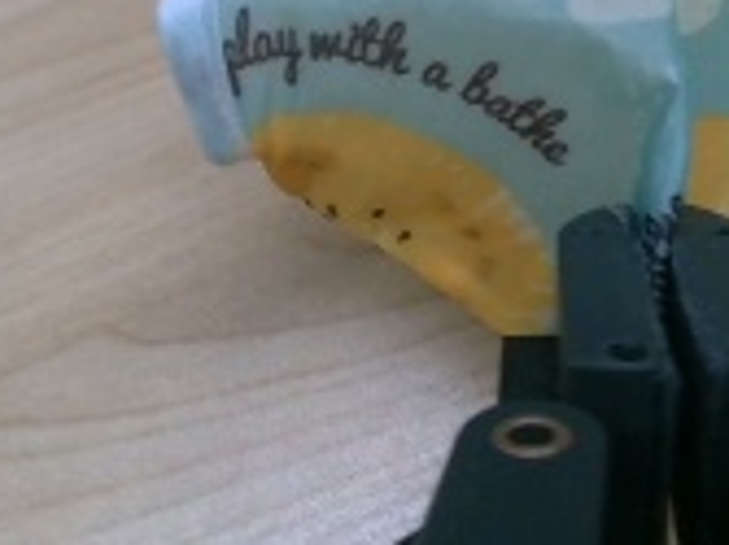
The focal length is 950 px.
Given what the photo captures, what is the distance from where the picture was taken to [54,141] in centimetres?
15.8

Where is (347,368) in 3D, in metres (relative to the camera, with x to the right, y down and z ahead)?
(-0.002, 0.014, 0.139)

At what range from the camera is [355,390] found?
5.42 inches

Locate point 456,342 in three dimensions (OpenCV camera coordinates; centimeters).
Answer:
(1.4, 1.0, 13.8)

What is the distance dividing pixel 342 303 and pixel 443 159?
0.05 metres

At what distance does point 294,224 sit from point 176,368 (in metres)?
0.03

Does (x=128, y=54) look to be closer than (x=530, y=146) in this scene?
No

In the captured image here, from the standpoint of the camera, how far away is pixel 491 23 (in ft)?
0.29

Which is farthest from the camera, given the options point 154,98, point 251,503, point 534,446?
point 154,98

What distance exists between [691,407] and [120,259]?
96 millimetres

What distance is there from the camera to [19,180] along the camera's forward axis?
0.511 ft

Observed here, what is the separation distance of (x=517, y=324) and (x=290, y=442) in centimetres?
4.2

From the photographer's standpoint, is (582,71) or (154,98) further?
(154,98)

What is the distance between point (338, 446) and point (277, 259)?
0.098ft

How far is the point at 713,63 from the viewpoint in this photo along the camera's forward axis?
97 millimetres

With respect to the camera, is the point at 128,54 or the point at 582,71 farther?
the point at 128,54

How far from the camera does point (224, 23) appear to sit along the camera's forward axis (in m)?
0.09

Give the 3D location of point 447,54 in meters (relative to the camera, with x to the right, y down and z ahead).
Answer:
(0.008, -0.021, 0.090)

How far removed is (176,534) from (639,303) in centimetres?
7.7

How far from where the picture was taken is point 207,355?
0.14 meters

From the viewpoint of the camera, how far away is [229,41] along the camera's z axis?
9.3 centimetres

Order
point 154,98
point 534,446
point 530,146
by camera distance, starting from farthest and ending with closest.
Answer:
point 154,98
point 530,146
point 534,446

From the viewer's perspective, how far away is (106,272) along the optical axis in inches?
5.85
